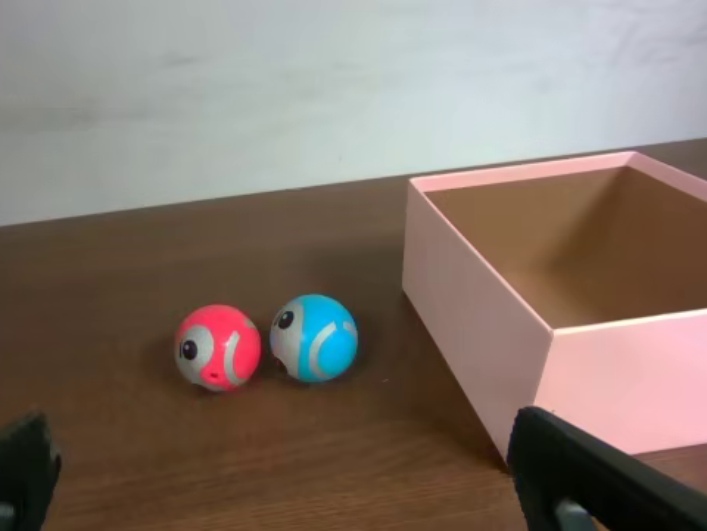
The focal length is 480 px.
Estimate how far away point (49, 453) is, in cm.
9.5
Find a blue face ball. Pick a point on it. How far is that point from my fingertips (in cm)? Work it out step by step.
Where the fingertips would meet: at (282, 436), depth: about 9.5 cm
Blue face ball: at (312, 331), depth: about 30.2 cm
Forward = object depth - fingertip depth = 30.2 - 9.5 = 20.7 cm
Right of the fingertips: about 1.7 cm
Down from the fingertips: about 0.7 cm
Total distance = sqrt(forward^2 + right^2 + down^2) = sqrt(20.7^2 + 1.7^2 + 0.7^2) = 20.8 cm
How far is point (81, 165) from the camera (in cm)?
58.2
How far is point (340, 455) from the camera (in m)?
0.28
